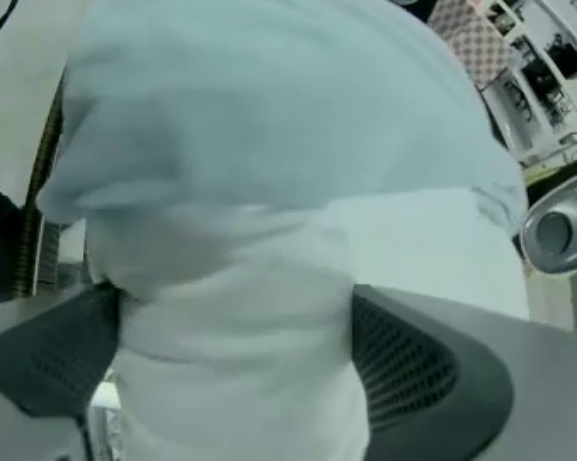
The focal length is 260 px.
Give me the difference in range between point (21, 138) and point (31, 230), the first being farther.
0.443 m.
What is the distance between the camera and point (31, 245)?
0.138 m.
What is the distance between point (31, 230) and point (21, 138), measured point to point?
0.944 m.
